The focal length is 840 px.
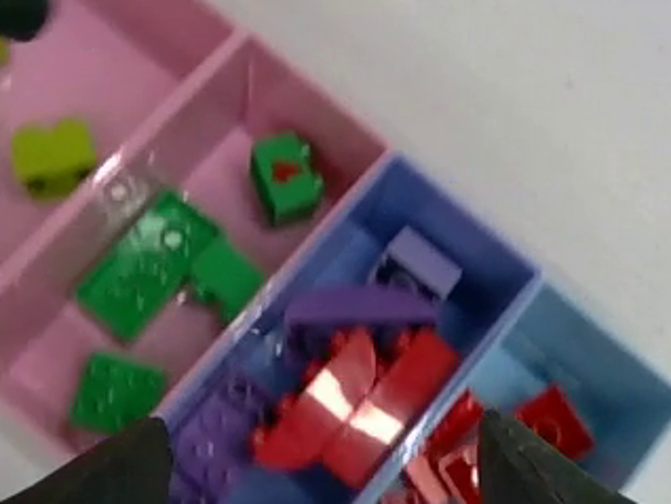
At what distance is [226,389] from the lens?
339 mm

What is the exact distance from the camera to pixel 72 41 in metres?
0.396

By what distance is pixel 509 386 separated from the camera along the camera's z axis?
0.373 m

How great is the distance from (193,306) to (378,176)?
103mm

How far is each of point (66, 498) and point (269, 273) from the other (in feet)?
0.905

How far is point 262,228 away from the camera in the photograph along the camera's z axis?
1.246 feet

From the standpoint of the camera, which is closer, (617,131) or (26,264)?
(26,264)

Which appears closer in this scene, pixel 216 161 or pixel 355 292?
pixel 355 292

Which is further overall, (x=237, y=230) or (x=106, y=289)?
(x=237, y=230)

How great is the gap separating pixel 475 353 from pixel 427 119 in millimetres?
141

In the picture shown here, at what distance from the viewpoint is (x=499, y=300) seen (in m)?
0.345

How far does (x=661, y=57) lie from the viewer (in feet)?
1.413

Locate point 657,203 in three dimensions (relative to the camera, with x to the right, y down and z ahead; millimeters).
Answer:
(158, -23, 409)

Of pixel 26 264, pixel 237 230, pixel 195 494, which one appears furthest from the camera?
pixel 237 230

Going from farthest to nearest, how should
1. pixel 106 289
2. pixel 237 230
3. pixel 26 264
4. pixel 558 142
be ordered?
pixel 558 142 → pixel 237 230 → pixel 106 289 → pixel 26 264

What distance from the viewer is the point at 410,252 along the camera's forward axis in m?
0.350

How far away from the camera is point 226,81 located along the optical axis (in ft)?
1.148

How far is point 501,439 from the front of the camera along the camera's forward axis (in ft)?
0.411

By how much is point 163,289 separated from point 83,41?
0.415 feet

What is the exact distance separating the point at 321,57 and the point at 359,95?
0.026 metres

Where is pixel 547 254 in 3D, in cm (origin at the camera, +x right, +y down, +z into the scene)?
(10.1, 0.1, 39.6)

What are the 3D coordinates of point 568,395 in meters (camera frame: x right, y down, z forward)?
(0.104, 0.064, 0.366)

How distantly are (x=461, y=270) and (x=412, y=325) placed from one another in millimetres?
32
